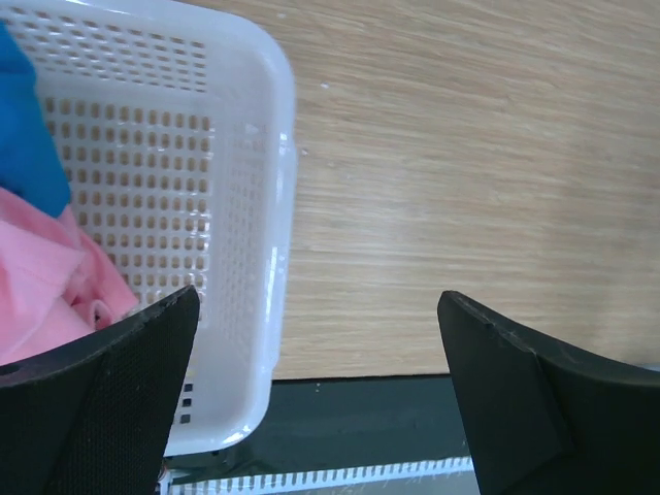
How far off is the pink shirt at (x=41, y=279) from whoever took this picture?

18.5 cm.

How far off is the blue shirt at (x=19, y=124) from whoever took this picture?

21.7 cm.

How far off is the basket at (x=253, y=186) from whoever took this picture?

25.2 cm.

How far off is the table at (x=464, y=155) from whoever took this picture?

37.4 cm.

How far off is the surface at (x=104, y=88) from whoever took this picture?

27.7 cm.

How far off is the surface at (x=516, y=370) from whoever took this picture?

9.0 cm.

